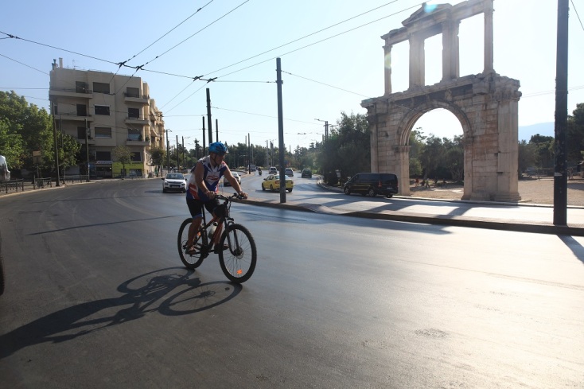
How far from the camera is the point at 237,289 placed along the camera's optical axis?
4.90 meters

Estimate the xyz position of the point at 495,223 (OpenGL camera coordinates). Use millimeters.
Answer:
(5707, -826, -11102)

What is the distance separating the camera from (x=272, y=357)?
306 cm

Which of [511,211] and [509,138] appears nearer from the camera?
[511,211]

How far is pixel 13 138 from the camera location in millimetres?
33781

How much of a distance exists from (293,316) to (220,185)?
39.2m

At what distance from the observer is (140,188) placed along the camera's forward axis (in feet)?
106

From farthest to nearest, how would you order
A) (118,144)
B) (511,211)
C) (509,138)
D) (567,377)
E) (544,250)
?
(118,144) → (509,138) → (511,211) → (544,250) → (567,377)

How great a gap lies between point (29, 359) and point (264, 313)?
6.57 ft

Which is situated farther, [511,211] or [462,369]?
[511,211]

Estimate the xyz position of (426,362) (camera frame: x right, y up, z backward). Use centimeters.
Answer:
(100, -125, -296)

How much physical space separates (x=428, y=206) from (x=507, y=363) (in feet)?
59.0

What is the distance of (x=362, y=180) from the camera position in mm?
29859

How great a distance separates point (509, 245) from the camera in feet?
26.7

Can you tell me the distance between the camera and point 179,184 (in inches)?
1099

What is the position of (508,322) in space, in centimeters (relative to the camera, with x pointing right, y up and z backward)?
(204, -121, -373)

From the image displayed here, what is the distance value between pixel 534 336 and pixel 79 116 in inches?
2796

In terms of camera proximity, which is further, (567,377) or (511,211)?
(511,211)

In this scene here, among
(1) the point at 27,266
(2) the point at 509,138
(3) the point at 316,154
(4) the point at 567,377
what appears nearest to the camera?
(4) the point at 567,377

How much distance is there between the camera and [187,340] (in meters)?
3.40

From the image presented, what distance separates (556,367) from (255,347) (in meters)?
2.25

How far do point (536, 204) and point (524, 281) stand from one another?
64.1ft

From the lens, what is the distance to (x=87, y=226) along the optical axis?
10.7 meters
